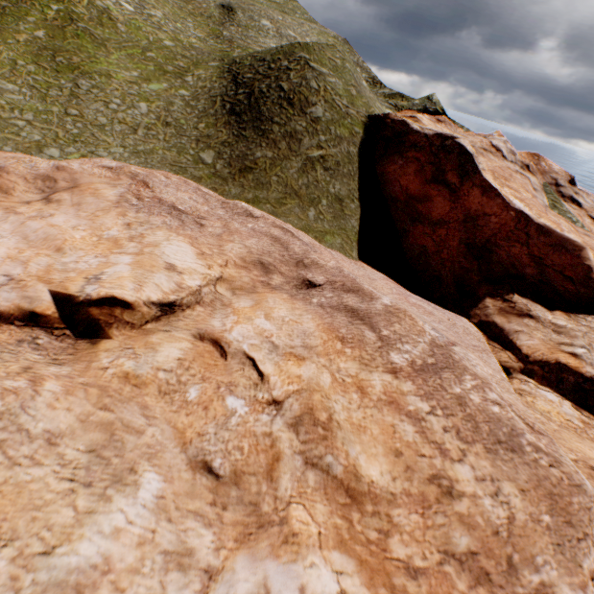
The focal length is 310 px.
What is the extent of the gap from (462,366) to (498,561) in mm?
6737

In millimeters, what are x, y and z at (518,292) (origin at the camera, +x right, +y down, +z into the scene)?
(16461, -369, 22663)

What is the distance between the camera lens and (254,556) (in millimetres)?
8650

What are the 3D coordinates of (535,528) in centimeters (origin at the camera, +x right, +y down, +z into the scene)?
(736, 711, 943)

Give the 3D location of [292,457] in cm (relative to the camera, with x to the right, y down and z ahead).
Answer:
(-16, 558, 1073)

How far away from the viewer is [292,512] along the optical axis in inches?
373

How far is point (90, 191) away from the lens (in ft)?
60.5

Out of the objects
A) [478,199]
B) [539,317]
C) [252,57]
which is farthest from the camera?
[252,57]

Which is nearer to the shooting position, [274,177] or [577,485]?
[577,485]

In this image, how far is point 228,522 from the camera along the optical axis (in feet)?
29.9

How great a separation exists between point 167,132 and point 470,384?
27903mm

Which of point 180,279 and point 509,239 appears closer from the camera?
point 180,279

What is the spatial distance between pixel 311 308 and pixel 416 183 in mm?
17483

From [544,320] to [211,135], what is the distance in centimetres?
2962

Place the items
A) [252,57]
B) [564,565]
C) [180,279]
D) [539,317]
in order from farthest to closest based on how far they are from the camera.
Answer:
1. [252,57]
2. [539,317]
3. [180,279]
4. [564,565]

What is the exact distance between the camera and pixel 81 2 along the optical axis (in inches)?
1256

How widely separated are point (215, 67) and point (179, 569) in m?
39.1

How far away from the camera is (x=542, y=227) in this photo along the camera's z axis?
22.4 meters

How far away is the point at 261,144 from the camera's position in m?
25.7

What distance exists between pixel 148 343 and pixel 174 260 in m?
4.69

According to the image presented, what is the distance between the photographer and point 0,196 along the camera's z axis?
17544 mm

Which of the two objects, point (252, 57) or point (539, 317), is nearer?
point (539, 317)

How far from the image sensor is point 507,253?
23.5 m
